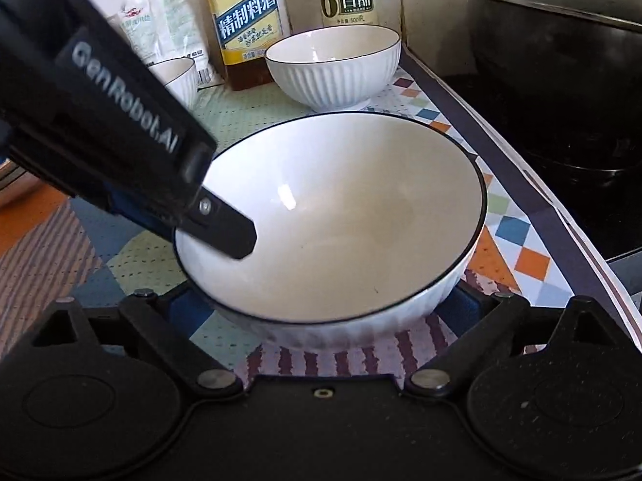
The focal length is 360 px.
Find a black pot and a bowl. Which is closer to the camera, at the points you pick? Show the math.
Black pot: at (591, 68), depth ≈ 18.9 cm
Bowl: at (334, 68), depth ≈ 24.6 cm
Compare the depths: 18.9 < 24.6
Closer to the camera: black pot
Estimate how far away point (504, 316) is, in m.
0.074
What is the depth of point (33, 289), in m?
0.183
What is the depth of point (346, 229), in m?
0.154
